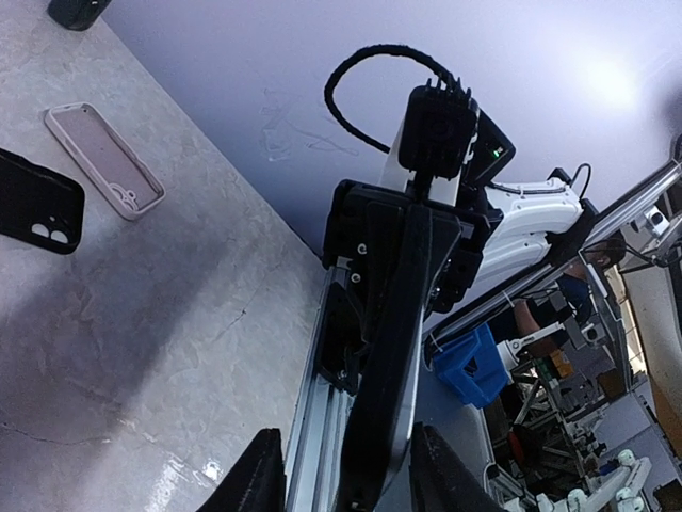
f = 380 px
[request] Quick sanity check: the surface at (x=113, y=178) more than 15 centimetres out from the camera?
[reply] yes
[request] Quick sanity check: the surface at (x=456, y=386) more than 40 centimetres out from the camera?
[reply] yes
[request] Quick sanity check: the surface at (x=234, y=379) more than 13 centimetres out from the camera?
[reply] yes
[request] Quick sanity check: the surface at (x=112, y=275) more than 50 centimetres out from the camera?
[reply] no
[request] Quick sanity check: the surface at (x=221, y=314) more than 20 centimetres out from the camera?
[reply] yes
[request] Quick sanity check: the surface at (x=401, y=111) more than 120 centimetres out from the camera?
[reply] no
